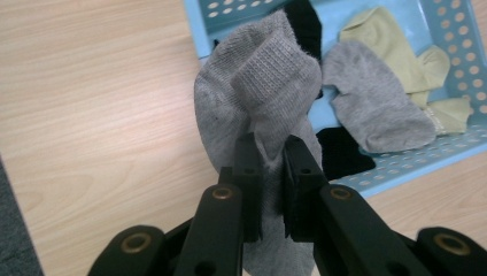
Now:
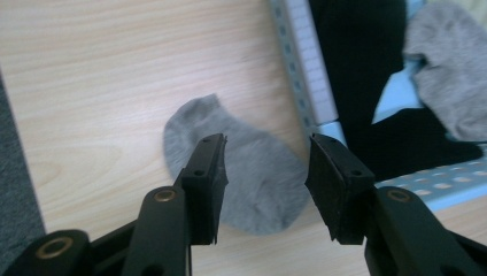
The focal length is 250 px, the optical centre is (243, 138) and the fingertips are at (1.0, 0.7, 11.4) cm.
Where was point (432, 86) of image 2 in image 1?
[347, 109]
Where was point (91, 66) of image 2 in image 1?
[63, 110]
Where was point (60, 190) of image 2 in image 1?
[44, 213]
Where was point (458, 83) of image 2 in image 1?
[364, 106]
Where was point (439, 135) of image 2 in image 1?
[353, 148]
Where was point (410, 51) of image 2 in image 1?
[325, 82]
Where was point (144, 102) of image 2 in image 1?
[110, 137]
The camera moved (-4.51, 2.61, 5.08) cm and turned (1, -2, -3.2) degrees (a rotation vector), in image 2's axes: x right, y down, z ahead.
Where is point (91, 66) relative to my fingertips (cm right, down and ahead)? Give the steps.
Match in image 1: (63, 110)
Lens distortion: small
Without the rotation = (63, 110) rotated by (-1, 2, 3.2) degrees = (78, 106)
Disparity in y = 106 - 66 = 40 px
Pixels from centre = 106 - 138 = -32 px
Depth = (focal length · move down - pixels from centre · move ahead) / disparity = (250 · 2.61 - (-32) · 5.08) / 40 = (652.5 - (-162.56)) / 40 = 815.06 / 40 = 20.4 cm
Right of the camera ≈ -12.6 cm
Down from the camera ≈ -5.9 cm
Offset = (right, down, depth) - fingertips = (-12.6, -5.9, 20.4) - (1.0, 0.7, 11.4) = (-13.6, -6.6, 9.0) cm
Between the fingers? no
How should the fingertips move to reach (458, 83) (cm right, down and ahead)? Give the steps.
Match in image 1: (364, 106)
Lens distortion: small
Without the rotation = (364, 106) rotated by (-1, 2, 3.2) degrees = (376, 117)
Disparity in x = 376 - 458 = -82 px
Pixels from centre = 376 - 243 = 133 px
Depth = (focal length · move right - pixels from centre · move ahead) / disparity = (250 · (-4.51) - 133 · 5.08) / (-82) = (-1127.5 - 675.64) / (-82) = -1803.14 / (-82) = 22.0 cm
Right of the camera ≈ 19.1 cm
Down from the camera ≈ -4.9 cm
Offset = (right, down, depth) - fingertips = (19.1, -4.9, 22.0) - (1.0, 0.7, 11.4) = (18.1, -5.6, 10.6) cm
Between the fingers? no
